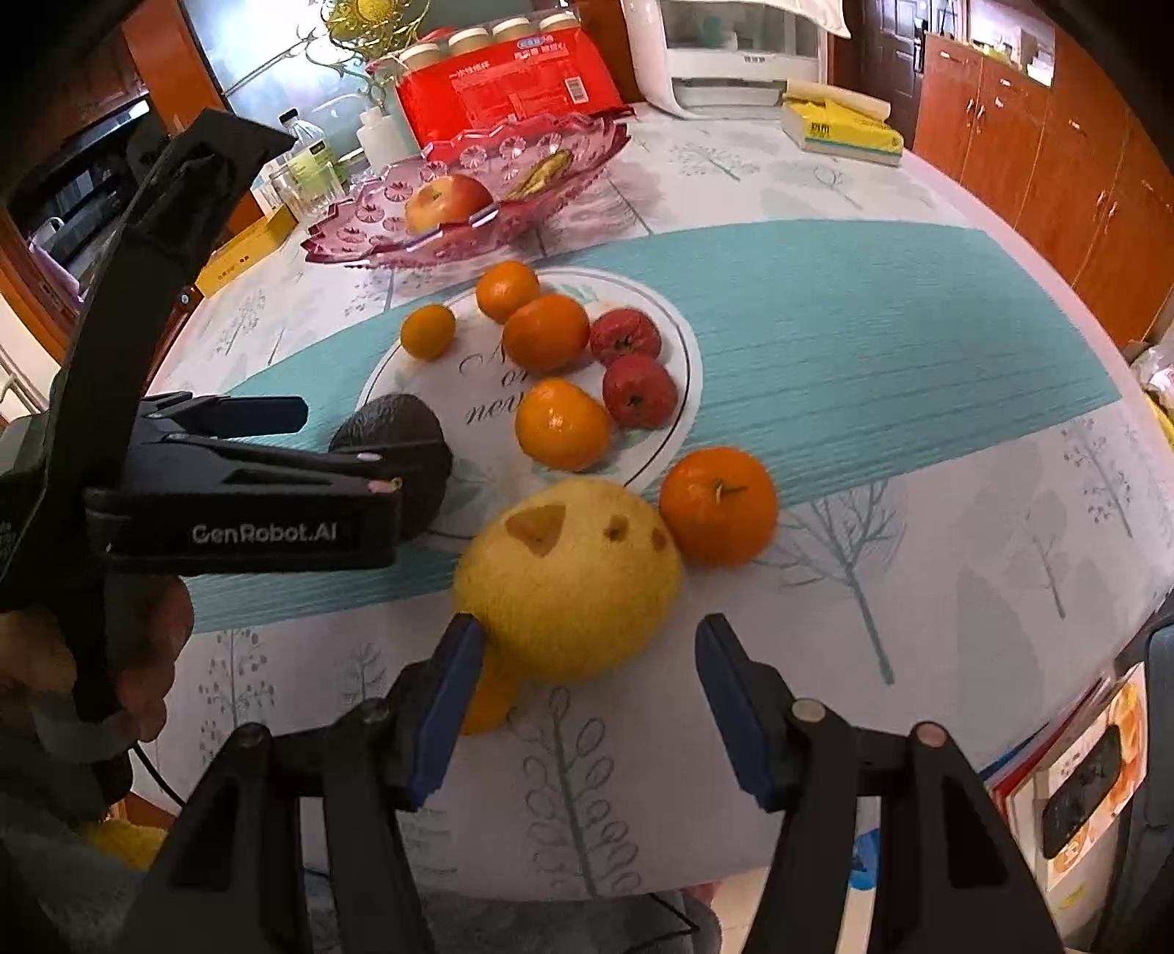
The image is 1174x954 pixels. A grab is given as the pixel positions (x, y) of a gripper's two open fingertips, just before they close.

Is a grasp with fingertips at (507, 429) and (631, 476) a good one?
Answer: Yes

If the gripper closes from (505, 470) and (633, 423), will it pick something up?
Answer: Yes

